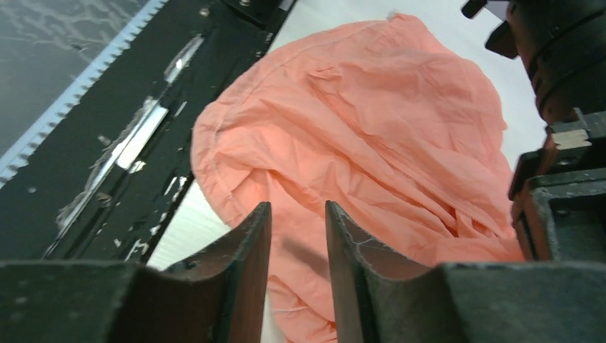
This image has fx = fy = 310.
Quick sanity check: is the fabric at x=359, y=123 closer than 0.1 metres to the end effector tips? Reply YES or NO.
NO.
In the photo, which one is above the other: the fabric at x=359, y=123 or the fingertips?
The fabric at x=359, y=123.
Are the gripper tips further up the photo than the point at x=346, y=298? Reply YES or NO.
YES.
